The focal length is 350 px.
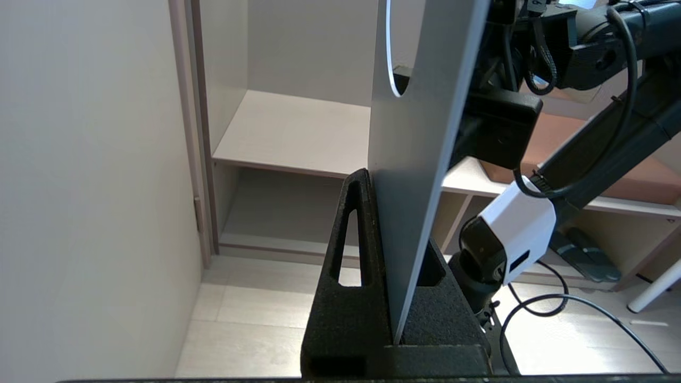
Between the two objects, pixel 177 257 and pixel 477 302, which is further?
pixel 177 257

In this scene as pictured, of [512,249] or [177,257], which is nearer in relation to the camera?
[512,249]

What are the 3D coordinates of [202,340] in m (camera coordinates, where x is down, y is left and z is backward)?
(0.403, 0.373, -0.962)

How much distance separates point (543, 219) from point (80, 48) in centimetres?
60.9

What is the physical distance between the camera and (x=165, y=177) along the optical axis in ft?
2.36

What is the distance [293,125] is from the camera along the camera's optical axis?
1.17 metres

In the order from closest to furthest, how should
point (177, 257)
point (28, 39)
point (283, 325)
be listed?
point (28, 39) → point (177, 257) → point (283, 325)

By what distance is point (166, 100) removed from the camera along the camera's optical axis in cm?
68.9

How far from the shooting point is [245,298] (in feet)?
3.54

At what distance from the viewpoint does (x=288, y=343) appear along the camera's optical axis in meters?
1.00

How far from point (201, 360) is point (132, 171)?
59.4cm

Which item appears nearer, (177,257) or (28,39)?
(28,39)

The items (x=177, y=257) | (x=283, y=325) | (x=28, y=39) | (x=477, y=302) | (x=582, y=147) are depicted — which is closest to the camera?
(x=28, y=39)

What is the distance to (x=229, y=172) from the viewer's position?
116.4 centimetres

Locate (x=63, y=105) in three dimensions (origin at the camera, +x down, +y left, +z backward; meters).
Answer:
(-0.103, 0.313, -0.396)

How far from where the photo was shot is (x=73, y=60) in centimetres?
40.6

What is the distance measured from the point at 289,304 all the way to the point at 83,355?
0.66 meters

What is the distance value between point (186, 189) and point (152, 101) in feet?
0.95

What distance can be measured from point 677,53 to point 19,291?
71.3 cm

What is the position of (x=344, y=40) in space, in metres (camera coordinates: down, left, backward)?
(-0.548, -0.025, -1.228)

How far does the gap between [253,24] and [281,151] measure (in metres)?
0.50

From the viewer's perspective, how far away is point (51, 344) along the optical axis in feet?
1.34

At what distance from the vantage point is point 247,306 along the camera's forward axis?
105.8cm
